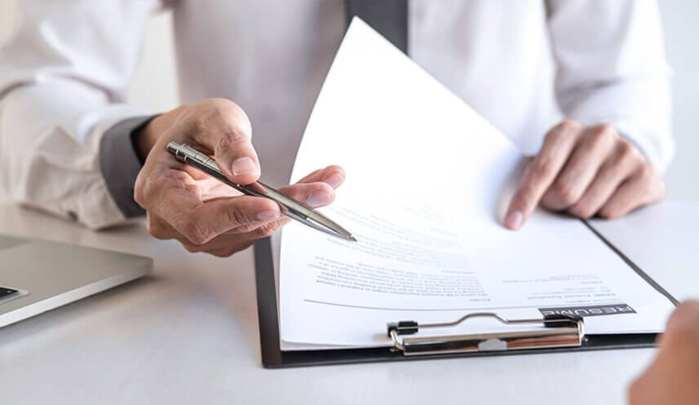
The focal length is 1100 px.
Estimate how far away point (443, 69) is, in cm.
103.0
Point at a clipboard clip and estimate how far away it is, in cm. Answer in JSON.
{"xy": [488, 341], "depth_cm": 56.9}
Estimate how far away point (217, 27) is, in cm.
101.7
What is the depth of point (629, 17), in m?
1.004
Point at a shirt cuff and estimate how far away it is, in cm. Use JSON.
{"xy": [122, 163], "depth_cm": 79.4}
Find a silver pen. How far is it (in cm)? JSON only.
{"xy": [261, 191], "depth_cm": 61.1}
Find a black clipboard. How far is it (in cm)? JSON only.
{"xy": [394, 354], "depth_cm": 57.0}
